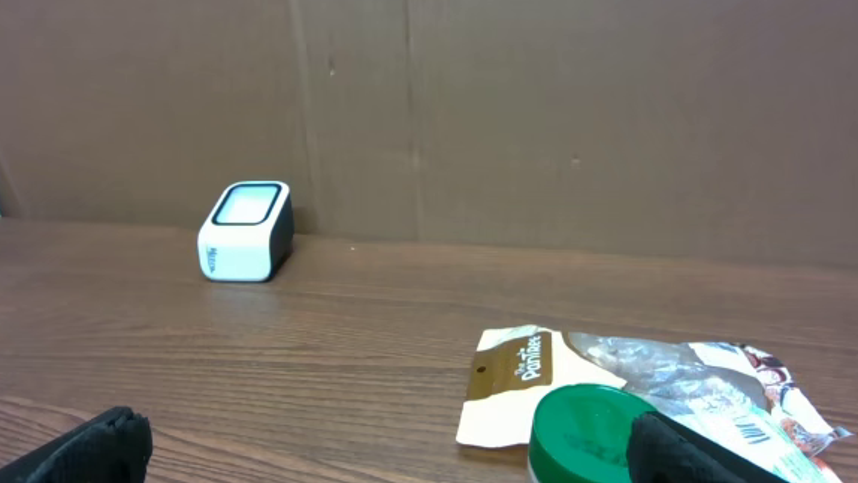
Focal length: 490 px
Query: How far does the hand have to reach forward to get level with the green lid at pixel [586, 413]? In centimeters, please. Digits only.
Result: 11.2
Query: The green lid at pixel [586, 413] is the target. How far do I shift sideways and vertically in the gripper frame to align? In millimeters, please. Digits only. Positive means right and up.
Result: 91, -96
